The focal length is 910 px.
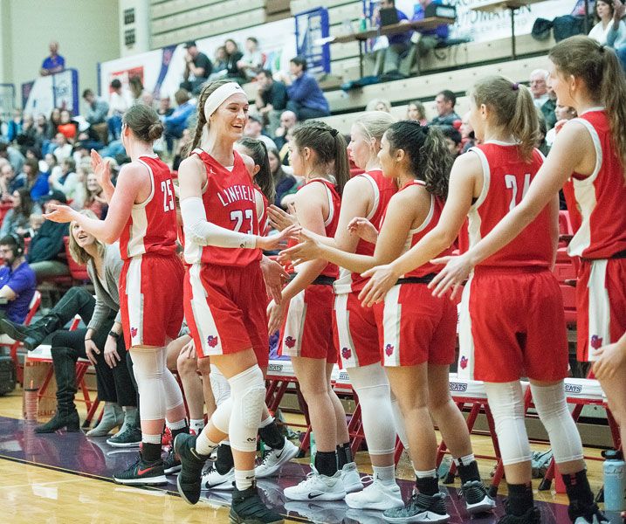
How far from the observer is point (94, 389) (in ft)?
27.5

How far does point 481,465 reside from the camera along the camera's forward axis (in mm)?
5152

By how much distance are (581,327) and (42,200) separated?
1031 cm

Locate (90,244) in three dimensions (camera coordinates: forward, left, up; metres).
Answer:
(5.84, 1.44, 0.11)

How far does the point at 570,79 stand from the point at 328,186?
1446 millimetres

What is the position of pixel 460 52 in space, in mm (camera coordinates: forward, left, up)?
(11789, -1922, 2724)

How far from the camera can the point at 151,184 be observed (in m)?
4.54

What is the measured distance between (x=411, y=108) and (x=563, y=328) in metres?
5.39

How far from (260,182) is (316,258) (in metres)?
1.33

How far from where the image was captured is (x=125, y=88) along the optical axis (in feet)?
57.3

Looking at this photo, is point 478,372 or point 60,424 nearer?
point 478,372

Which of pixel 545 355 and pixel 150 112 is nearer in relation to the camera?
pixel 545 355

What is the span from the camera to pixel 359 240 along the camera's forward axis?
13.2ft

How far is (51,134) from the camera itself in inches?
648

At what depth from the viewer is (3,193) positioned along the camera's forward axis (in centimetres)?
1385

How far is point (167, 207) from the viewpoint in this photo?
183 inches

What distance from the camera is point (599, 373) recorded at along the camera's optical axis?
284 cm

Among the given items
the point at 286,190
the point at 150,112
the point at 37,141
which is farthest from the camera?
the point at 37,141

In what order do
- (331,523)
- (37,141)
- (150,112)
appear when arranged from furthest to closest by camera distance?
(37,141) > (150,112) > (331,523)

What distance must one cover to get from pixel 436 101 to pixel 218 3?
32.5 feet

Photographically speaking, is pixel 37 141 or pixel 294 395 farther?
pixel 37 141

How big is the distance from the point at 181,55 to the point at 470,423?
41.8ft

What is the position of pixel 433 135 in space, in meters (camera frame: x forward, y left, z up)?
(3.70, -0.49, 0.52)
